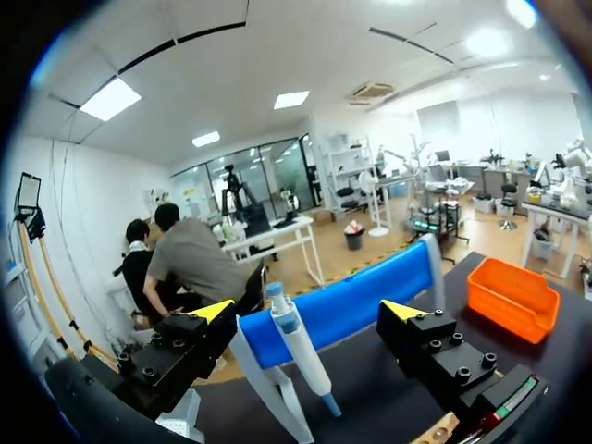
When the spot at pixel [359, 286] and the spot at pixel [392, 162] are compared by camera distance, the farther is the spot at pixel [392, 162].
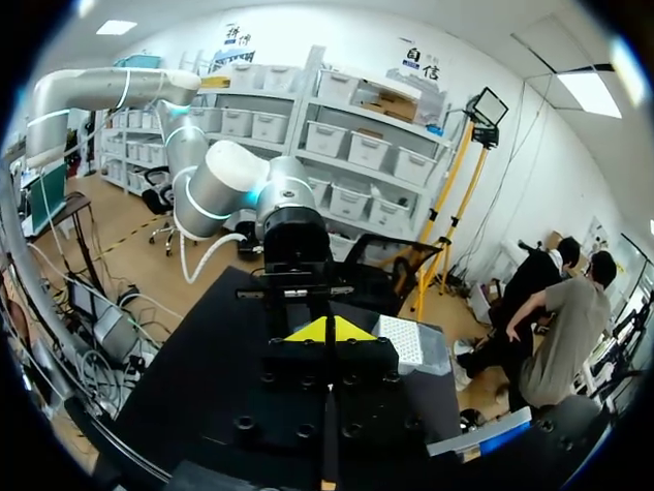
When the spot at pixel [361, 99] and the spot at pixel [219, 315] are compared by camera distance, the farther is the spot at pixel [361, 99].
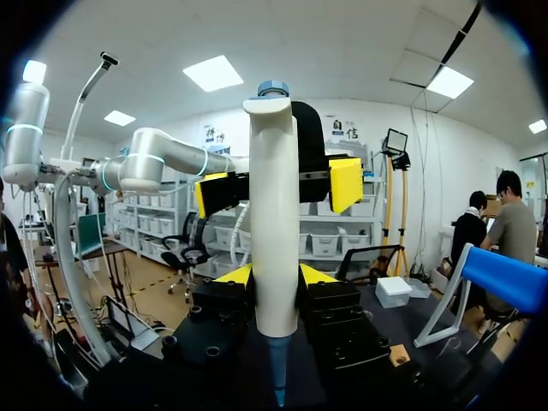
When the spot at pixel [367, 159] and the spot at pixel [138, 203] are compared by camera distance, the farther is the spot at pixel [138, 203].
